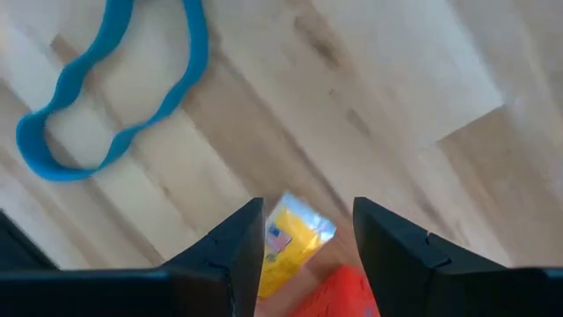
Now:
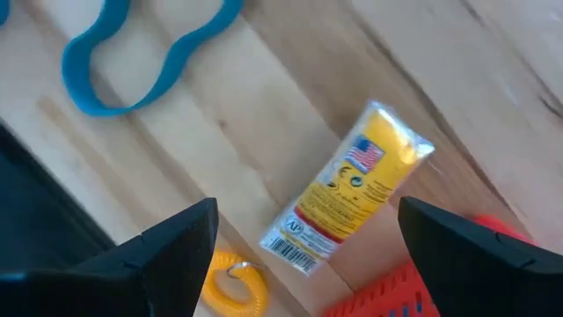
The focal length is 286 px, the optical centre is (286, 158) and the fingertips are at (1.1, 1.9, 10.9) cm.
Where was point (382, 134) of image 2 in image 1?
[290, 225]
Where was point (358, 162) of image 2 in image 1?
[272, 244]
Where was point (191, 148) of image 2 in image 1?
[139, 207]
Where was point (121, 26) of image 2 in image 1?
[74, 101]
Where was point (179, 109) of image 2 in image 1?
[129, 175]
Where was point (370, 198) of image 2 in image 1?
[282, 270]
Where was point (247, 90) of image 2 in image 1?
[186, 166]
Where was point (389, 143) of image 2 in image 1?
[295, 232]
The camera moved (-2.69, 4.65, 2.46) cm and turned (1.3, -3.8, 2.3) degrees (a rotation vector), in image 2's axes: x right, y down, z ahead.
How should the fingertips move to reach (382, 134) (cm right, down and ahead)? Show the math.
Match in image 1: (290, 225)
Lens distortion: small
Corrected for the turn = (290, 225) rotated by (-1.3, 3.8, -2.3) degrees = (312, 232)
Disparity in y = 232 - 134 = 98 px
Pixels from centre = 232 - 158 = 74 px
Depth = (focal length * move down - pixels from centre * move ahead) / disparity = (286 * 4.65 - 74 * 2.46) / 98 = (1329.9 - 182.04) / 98 = 1147.86 / 98 = 11.7 cm
Right of the camera = (x - centre x) * depth / focal length = (382 - 286) * 11.7 / 286 = 3.9 cm
Down from the camera = (y - centre y) * depth / focal length = (134 - 158) * 11.7 / 286 = -1.0 cm
From the fingertips = (right, down, depth) - fingertips = (3.9, -1.0, 11.7) - (1.1, 1.9, 10.9) = (2.8, -2.9, 0.8) cm
Is that point where the fingertips would close? no
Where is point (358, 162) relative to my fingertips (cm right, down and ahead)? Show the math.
Match in image 1: (272, 244)
Lens distortion: small
Corrected for the turn = (272, 244) rotated by (-1.3, 3.8, -2.3) degrees = (295, 251)
Disparity in y = 251 - 162 = 89 px
Pixels from centre = 251 - 158 = 93 px
Depth = (focal length * move down - pixels from centre * move ahead) / disparity = (286 * 4.65 - 93 * 2.46) / 89 = (1329.9 - 228.78) / 89 = 1101.12 / 89 = 12.4 cm
Right of the camera = (x - centre x) * depth / focal length = (358 - 286) * 12.4 / 286 = 3.1 cm
Down from the camera = (y - centre y) * depth / focal length = (162 - 158) * 12.4 / 286 = 0.2 cm
From the fingertips = (right, down, depth) - fingertips = (3.1, 0.2, 12.4) - (1.1, 1.9, 10.9) = (2.0, -1.7, 1.5) cm
Is that point where the fingertips would close? no
